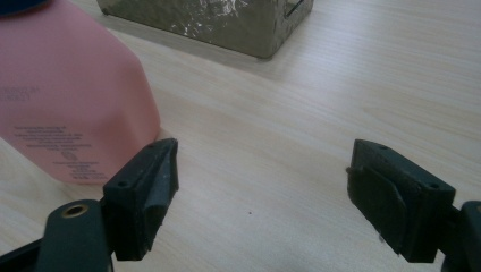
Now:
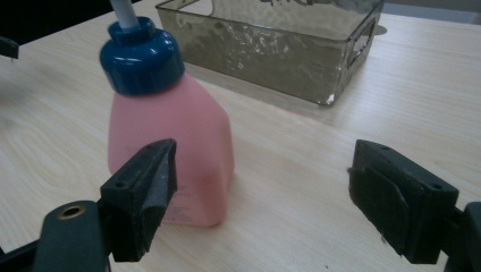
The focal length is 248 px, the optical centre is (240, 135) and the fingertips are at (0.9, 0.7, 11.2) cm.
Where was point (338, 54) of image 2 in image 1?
[271, 3]
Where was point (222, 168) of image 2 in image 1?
[132, 117]
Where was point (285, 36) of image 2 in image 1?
out of view
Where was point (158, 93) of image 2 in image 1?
[19, 15]
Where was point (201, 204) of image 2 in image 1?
[109, 157]
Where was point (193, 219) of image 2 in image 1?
[107, 175]
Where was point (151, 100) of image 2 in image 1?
[12, 23]
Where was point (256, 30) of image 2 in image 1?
out of view
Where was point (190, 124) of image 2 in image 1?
[74, 59]
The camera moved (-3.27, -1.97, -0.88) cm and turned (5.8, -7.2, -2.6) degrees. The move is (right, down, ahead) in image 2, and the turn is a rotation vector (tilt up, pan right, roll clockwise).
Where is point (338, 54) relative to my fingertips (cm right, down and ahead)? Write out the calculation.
In image 1: (271, 3)
Lens distortion: small
With the camera's turn undone = (271, 3) rotated by (-5.8, 7.2, 2.6) degrees = (306, 33)
Parallax in x = 306 - 338 = -32 px
Pixels from centre = 306 - 240 = 66 px
Depth = (focal length · move right - pixels from centre · move ahead) / parallax = (248 · (-3.27) - 66 · (-0.88)) / (-32) = (-810.96 - (-58.08)) / (-32) = -752.88 / (-32) = 23.5 cm
Right of the camera = (x - centre x) · depth / focal length = (338 - 240) · 23.5 / 248 = 9.3 cm
Down from the camera = (y - centre y) · depth / focal length = (54 - 135) · 23.5 / 248 = -7.7 cm
From the fingertips = (right, down, depth) - fingertips = (9.3, -7.7, 23.5) - (0.9, 0.7, 11.2) = (8.4, -8.4, 12.3) cm
Between the fingers? no
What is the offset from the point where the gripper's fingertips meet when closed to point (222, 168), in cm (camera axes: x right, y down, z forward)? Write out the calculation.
In image 1: (132, 117)
Lens distortion: small
With the camera's turn undone = (132, 117) rotated by (-5.8, 7.2, 2.6) degrees = (168, 138)
Parallax in x = 168 - 222 = -54 px
Pixels from centre = 168 - 240 = -72 px
Depth = (focal length · move right - pixels from centre · move ahead) / parallax = (248 · (-3.27) - (-72) · (-0.88)) / (-54) = (-810.96 - 63.36) / (-54) = -874.32 / (-54) = 16.2 cm
Right of the camera = (x - centre x) · depth / focal length = (222 - 240) · 16.2 / 248 = -1.2 cm
Down from the camera = (y - centre y) · depth / focal length = (168 - 135) · 16.2 / 248 = 2.2 cm
From the fingertips = (right, down, depth) - fingertips = (-1.2, 2.2, 16.2) - (0.9, 0.7, 11.2) = (-2.1, 1.5, 5.0) cm
Between the fingers? no
